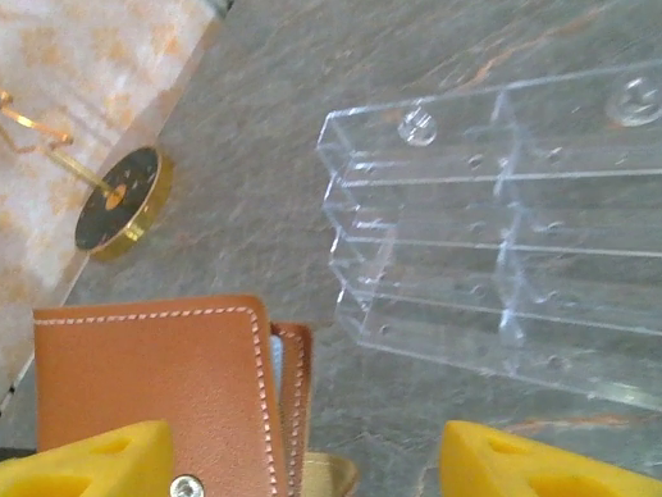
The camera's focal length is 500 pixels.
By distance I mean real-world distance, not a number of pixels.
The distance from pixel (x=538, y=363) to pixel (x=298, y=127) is 314 mm.
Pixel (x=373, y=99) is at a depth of 435 mm.
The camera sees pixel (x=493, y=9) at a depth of 406 mm.
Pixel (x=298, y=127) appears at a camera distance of 477 mm.
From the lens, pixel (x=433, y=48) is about 425 mm away.
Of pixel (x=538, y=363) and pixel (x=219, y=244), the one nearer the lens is pixel (x=538, y=363).
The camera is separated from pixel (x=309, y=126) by 469 mm.
